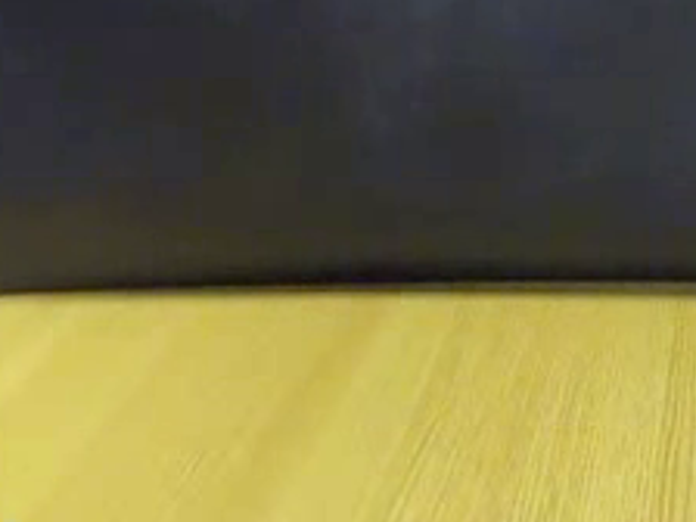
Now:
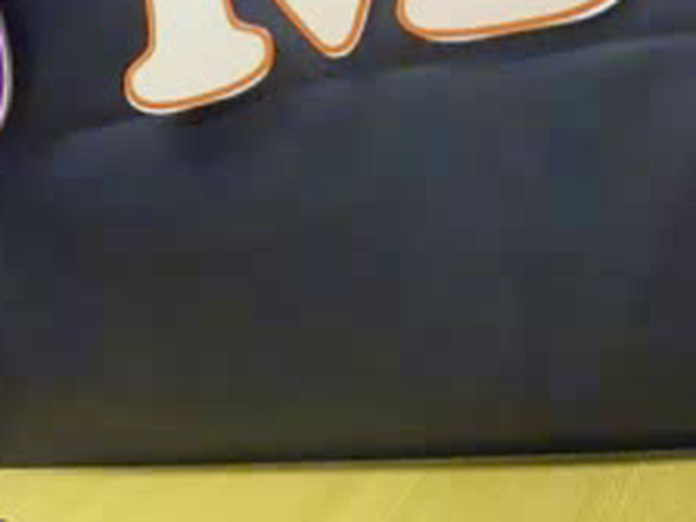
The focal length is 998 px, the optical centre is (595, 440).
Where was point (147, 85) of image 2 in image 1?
out of view
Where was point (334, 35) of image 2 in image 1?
out of view
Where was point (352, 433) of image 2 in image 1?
[378, 258]
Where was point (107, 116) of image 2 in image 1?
out of view
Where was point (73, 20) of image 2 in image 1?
out of view
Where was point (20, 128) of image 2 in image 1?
out of view
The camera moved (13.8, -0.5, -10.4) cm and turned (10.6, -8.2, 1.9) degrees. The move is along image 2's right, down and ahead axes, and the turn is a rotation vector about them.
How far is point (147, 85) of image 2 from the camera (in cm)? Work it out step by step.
In image 1: out of view, so can't triangulate
Depth ~ 64.2 cm
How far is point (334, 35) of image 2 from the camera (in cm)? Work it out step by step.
In image 1: out of view, so can't triangulate
Depth ~ 61.3 cm
